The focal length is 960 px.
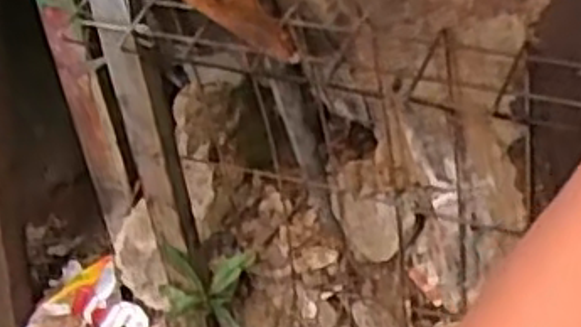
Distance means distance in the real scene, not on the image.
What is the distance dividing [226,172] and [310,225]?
0.167 m

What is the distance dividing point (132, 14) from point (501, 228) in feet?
1.673

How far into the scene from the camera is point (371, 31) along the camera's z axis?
1038 millimetres

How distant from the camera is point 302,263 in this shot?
1.379 m

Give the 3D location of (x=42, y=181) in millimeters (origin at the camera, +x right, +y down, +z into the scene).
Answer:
(-425, 31, 1661)

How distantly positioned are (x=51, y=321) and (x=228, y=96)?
1.506 feet

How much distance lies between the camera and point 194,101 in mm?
1478

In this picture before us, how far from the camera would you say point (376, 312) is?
134.2 centimetres

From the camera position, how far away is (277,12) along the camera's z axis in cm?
106.3

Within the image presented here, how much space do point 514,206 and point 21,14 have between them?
0.801 m

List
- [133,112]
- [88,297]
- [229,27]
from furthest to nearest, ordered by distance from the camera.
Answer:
[88,297], [133,112], [229,27]

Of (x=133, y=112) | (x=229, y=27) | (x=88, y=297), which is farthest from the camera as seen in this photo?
(x=88, y=297)

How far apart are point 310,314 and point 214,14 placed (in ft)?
1.792

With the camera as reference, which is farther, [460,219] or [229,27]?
[460,219]

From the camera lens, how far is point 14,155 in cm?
153.1

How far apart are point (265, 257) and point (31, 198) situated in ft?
1.568

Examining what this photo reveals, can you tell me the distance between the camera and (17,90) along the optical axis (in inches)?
60.00

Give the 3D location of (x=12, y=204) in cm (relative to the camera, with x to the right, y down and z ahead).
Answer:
(-45.0, 6.8, 156.4)

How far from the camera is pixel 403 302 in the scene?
4.350 feet

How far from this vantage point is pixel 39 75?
158.2cm

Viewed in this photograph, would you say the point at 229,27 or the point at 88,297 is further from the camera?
the point at 88,297

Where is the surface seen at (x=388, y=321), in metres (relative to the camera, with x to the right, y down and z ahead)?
(0.137, 0.221, 1.334)

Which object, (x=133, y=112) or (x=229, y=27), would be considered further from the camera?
(x=133, y=112)
